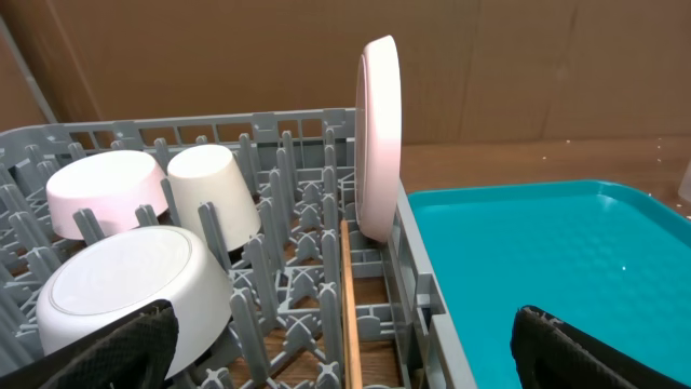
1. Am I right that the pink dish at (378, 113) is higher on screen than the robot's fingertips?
Yes
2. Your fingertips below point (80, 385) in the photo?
No
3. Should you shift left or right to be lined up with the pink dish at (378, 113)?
right
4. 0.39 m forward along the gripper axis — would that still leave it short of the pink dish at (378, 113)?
No
